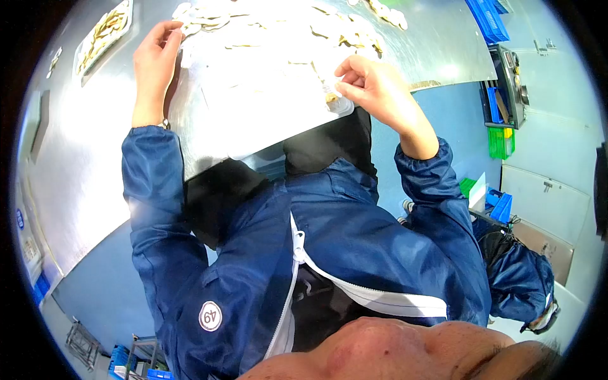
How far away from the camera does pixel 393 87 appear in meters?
0.206

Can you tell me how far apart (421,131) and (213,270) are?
0.978ft

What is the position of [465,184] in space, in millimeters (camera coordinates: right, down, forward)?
(1382, -60, 1400)

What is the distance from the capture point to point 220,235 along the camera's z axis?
0.314 m

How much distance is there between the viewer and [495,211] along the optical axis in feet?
3.467

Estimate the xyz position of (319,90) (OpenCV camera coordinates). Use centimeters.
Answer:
(0.6, -16.5, 28.9)

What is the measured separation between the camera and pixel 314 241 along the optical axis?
0.551 feet

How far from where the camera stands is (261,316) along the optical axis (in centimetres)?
11.8

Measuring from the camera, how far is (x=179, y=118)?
9.48 inches

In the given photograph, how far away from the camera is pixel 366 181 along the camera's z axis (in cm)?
43.6

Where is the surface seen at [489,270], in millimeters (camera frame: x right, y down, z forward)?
(784, 358, 550)

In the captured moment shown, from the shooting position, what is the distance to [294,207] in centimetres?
23.4

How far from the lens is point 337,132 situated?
1.308 ft
